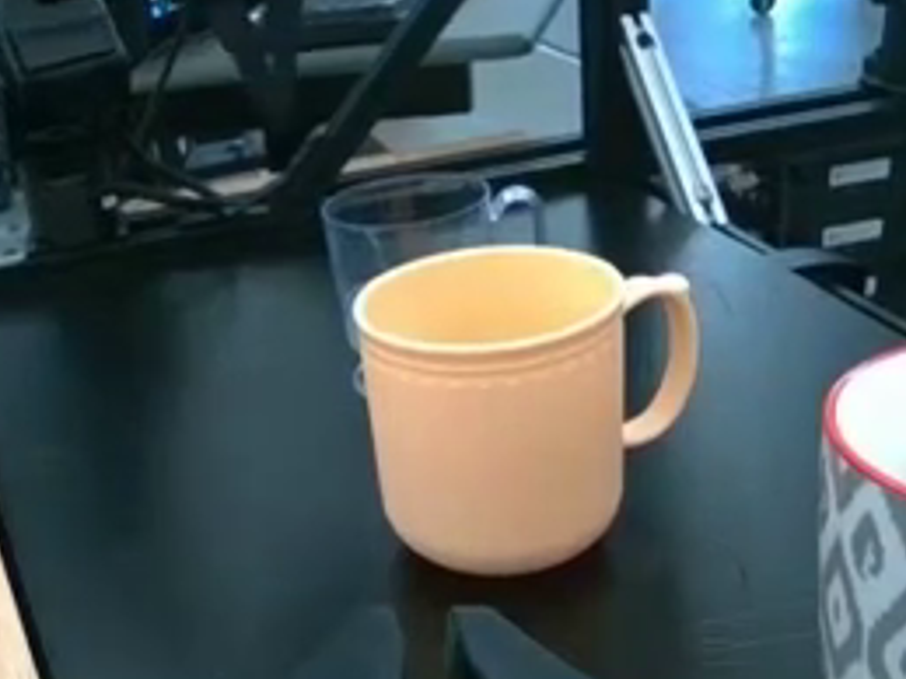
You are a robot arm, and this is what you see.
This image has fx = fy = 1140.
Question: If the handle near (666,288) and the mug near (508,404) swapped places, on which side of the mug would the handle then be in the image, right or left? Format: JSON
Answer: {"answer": "left"}

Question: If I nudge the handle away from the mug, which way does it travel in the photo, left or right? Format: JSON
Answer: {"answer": "right"}

